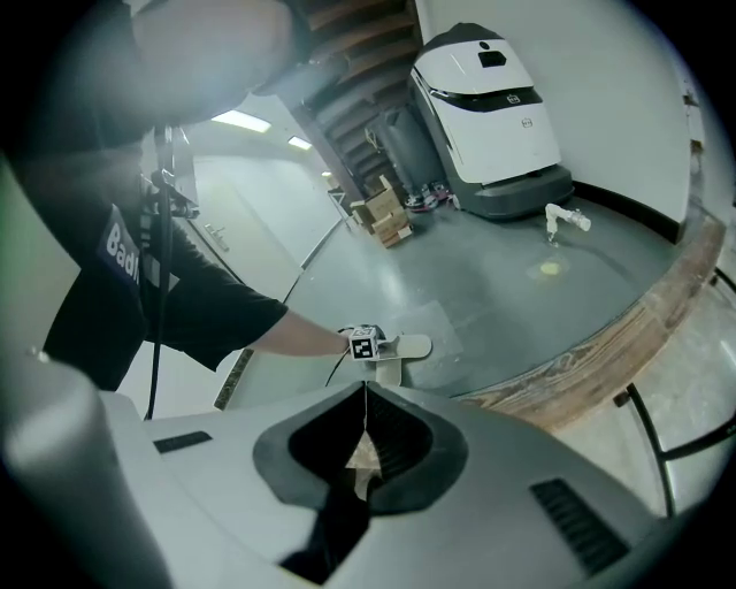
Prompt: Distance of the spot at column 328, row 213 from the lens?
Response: Around 380.1 centimetres

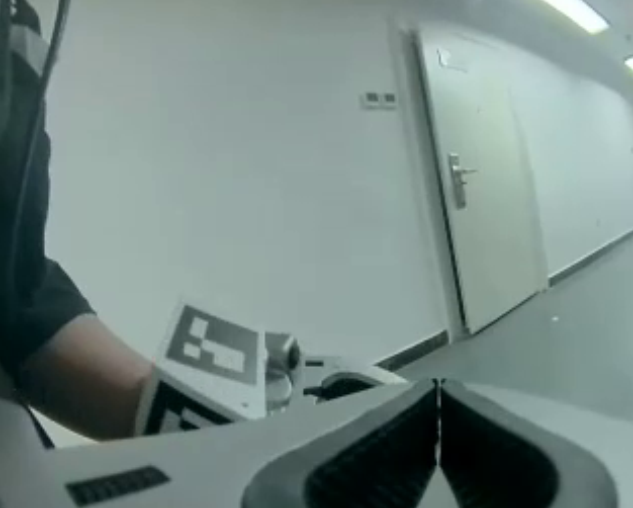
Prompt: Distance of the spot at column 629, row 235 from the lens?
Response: Around 220.7 centimetres

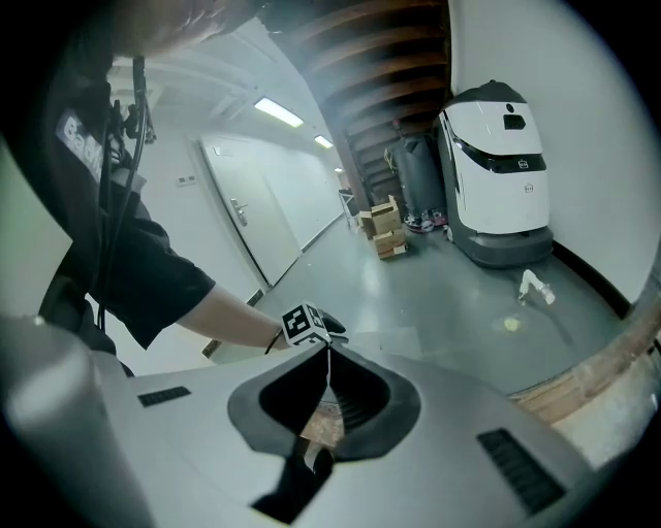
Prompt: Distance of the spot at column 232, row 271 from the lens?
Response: Around 148.3 centimetres

